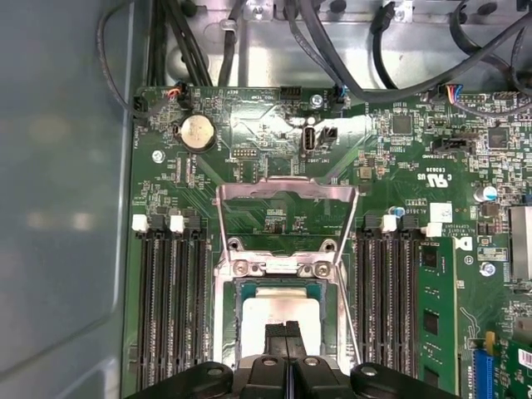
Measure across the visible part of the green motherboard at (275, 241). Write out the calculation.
Real size ≈ 22.4 cm
Endpoints: (129, 241), (511, 243)
Size in the image = √((511 - 129)² + (243 - 241)²) = 382 px
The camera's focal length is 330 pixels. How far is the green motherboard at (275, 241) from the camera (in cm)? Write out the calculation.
Depth = focal length × real size / size in the image = 330 × 22.4 / 382 = 19.4 cm
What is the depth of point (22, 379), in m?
0.11
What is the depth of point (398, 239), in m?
0.19
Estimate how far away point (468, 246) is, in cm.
19.2
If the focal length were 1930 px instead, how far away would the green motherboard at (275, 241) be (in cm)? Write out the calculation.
Depth = focal length × real size / size in the image = 1930 × 22.4 / 382 = 113.2 cm
